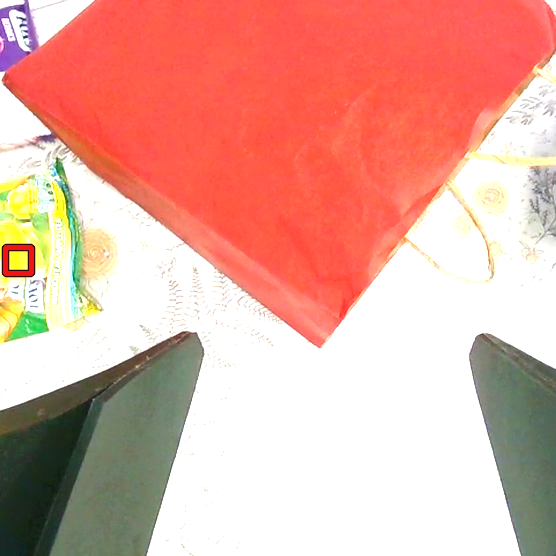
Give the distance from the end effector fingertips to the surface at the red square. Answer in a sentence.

The surface at the red square is located 31.7 centimetres from the end effector's fingertips.

